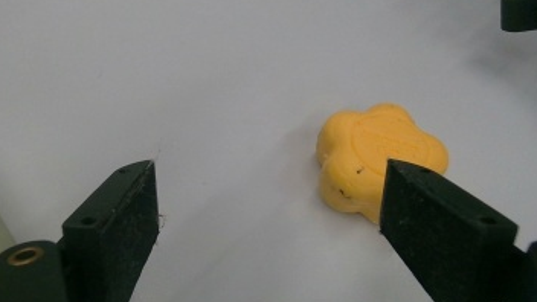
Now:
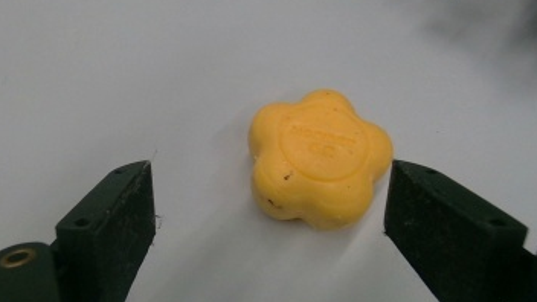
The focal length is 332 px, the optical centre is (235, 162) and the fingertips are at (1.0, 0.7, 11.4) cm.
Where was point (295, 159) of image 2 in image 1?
[365, 157]
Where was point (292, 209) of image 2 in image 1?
[359, 200]
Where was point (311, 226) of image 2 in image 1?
[370, 220]
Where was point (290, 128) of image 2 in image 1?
[361, 132]
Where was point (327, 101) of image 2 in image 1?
[392, 112]
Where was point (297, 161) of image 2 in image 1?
[367, 159]
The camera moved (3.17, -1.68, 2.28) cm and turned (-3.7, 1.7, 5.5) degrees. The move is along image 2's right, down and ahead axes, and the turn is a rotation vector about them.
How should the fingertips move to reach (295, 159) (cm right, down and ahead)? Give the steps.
Same point in image 1: (365, 157)
Lens distortion: small
With the camera's turn undone = (365, 157) rotated by (3.7, -1.7, -5.5) degrees = (352, 124)
Parallax in x = 352 − 295 = 57 px
Pixels from centre = 352 − 235 = 117 px
Depth = (focal length × move right − pixels from centre × move ahead) ÷ parallax = (332 × 3.17 − 117 × 2.28) ÷ 57 = (1052.44 − 266.76) ÷ 57 = 785.68 ÷ 57 = 13.8 cm
Right of the camera = (x − centre x) × depth ÷ focal length = (295 − 235) × 13.8 ÷ 332 = 2.5 cm
Down from the camera = (y − centre y) × depth ÷ focal length = (159 − 162) × 13.8 ÷ 332 = -0.1 cm
Offset = (right, down, depth) − fingertips = (2.5, -0.1, 13.8) − (1.0, 0.7, 11.4) = (1.5, -0.8, 2.4) cm
Between the fingers? no
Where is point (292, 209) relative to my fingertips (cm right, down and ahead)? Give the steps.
Same point in image 1: (359, 200)
Lens distortion: small
With the camera's turn undone = (359, 200) rotated by (3.7, -1.7, -5.5) degrees = (349, 167)
Parallax in x = 349 − 292 = 57 px
Pixels from centre = 349 − 235 = 114 px
Depth = (focal length × move right − pixels from centre × move ahead) ÷ parallax = (332 × 3.17 − 114 × 2.28) ÷ 57 = (1052.44 − 259.92) ÷ 57 = 792.52 ÷ 57 = 13.9 cm
Right of the camera = (x − centre x) × depth ÷ focal length = (292 − 235) × 13.9 ÷ 332 = 2.4 cm
Down from the camera = (y − centre y) × depth ÷ focal length = (209 − 162) × 13.9 ÷ 332 = 2.0 cm
Offset = (right, down, depth) − fingertips = (2.4, 2.0, 13.9) − (1.0, 0.7, 11.4) = (1.4, 1.3, 2.5) cm
Between the fingers? no
